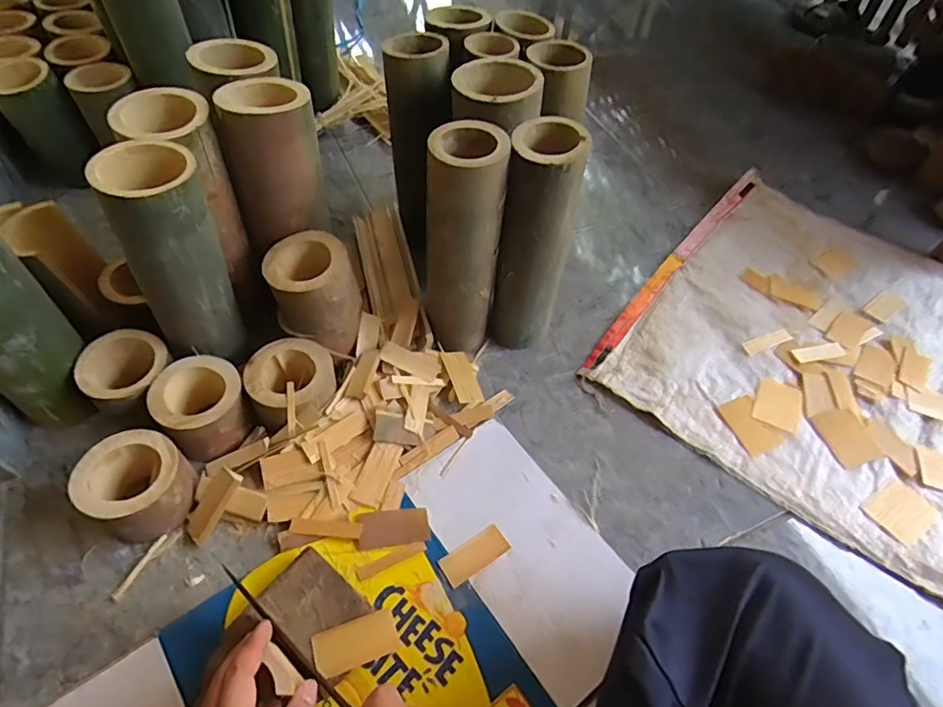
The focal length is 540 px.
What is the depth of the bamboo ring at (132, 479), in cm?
54.3
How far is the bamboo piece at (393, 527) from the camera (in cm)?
56.3
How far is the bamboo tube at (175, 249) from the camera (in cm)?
55.9
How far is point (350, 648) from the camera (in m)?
0.476
